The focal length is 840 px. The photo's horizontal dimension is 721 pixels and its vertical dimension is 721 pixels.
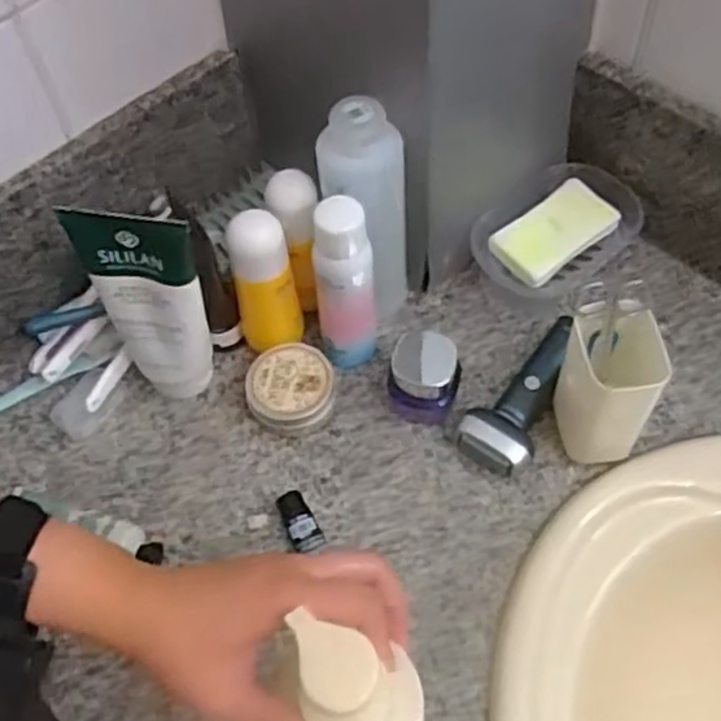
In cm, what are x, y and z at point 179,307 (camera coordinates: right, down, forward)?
(-12.6, -3.8, 58.5)

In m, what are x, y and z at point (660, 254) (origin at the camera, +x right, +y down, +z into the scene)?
(0.267, -0.095, 0.741)

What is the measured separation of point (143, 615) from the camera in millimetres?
421

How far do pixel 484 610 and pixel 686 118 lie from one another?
0.39 meters

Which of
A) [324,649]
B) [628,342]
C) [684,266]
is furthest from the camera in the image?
[684,266]

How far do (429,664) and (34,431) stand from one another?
0.35 m

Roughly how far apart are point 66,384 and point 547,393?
38.4 cm

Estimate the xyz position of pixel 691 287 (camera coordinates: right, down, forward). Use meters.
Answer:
(0.286, -0.064, 0.720)

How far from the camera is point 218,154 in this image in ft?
2.46

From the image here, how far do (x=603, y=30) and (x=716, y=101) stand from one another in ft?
0.35

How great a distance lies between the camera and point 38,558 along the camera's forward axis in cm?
41.9

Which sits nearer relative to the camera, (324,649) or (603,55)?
(324,649)

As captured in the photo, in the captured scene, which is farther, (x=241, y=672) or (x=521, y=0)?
(x=521, y=0)

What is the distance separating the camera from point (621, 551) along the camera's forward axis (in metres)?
0.61

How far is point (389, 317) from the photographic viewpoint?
0.71m

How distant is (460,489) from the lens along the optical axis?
636 millimetres

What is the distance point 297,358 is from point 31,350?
0.24 metres

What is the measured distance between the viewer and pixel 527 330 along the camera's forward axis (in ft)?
2.32

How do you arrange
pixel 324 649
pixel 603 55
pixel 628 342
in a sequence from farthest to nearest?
pixel 603 55 → pixel 628 342 → pixel 324 649

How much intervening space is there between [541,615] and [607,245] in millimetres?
310

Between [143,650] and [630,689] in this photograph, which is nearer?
[143,650]

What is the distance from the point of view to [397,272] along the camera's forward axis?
69.6 cm

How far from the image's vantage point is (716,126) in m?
0.62
